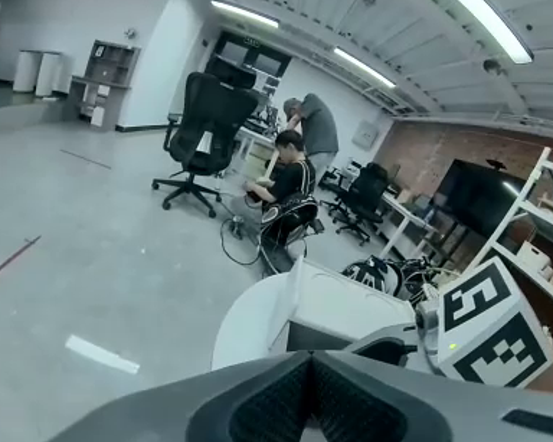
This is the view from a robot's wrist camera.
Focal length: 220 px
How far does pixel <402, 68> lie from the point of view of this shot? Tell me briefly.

Pixel <402, 68> sits 2.92 m from the camera.

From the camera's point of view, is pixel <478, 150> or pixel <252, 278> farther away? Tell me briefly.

Comparing pixel <252, 278> with pixel <478, 150>, the object at greater depth is pixel <478, 150>.

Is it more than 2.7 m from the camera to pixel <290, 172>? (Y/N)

N

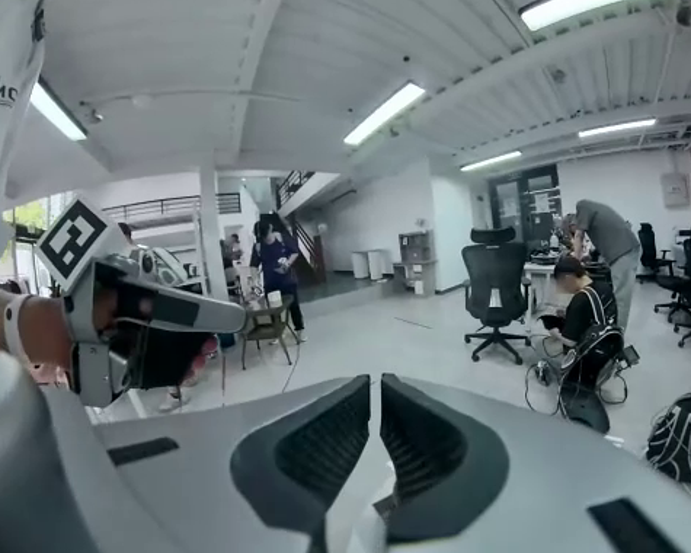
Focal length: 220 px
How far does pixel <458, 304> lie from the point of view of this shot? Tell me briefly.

Pixel <458, 304> sits 3.14 m from the camera.

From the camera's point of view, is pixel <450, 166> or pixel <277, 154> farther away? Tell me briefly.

Comparing pixel <277, 154> with pixel <450, 166>, the object at greater depth is pixel <450, 166>.

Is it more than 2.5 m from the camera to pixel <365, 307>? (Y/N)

Y

